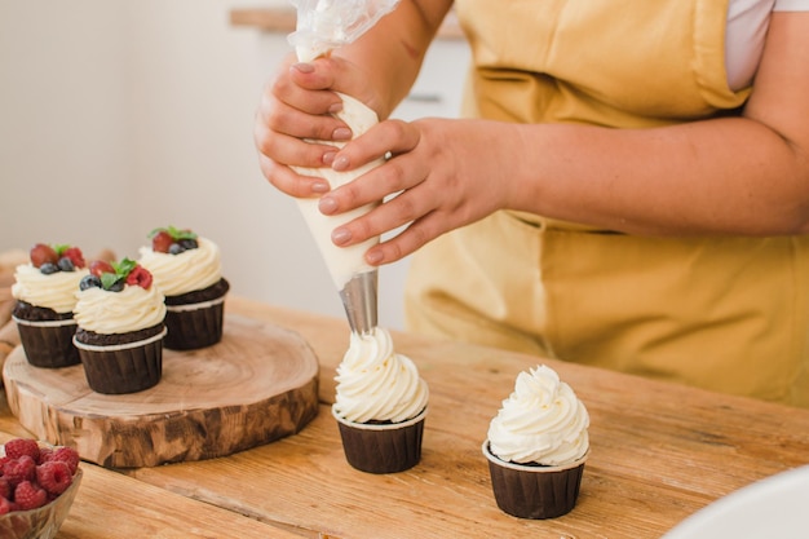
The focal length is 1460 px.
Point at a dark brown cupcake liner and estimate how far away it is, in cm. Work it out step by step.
Position in the image: (534, 486)
Opposite edges: (491, 481), (578, 493)
Apparent size = sqrt((578 - 491)^2 + (493 - 481)^2) = 88 px
Actual size: about 5.5 cm
Distance = focal length * actual size / apparent size = 1460 * 5.5 / 88 = 91.2 cm
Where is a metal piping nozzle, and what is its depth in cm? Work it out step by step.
Position in the image: (361, 301)
Opposite edges: (359, 334), (363, 272)
Apparent size = sqrt((363 - 359)^2 + (334 - 272)^2) = 62 px
Actual size: about 4.3 cm
Distance = focal length * actual size / apparent size = 1460 * 4.3 / 62 = 101.3 cm
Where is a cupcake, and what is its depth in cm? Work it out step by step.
Position in the image: (538, 447)
Opposite edges: (531, 517), (546, 366)
Apparent size = sqrt((546 - 531)^2 + (517 - 366)^2) = 152 px
Actual size: about 9.7 cm
Distance = focal length * actual size / apparent size = 1460 * 9.7 / 152 = 93.2 cm
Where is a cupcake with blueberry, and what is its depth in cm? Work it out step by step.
Position in the image: (120, 327)
Opposite edges: (115, 263), (124, 392)
Apparent size = sqrt((124 - 115)^2 + (392 - 263)^2) = 129 px
Actual size: about 9.7 cm
Distance = focal length * actual size / apparent size = 1460 * 9.7 / 129 = 109.8 cm
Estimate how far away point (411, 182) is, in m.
0.986
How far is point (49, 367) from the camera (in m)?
1.109
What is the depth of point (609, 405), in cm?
108.7
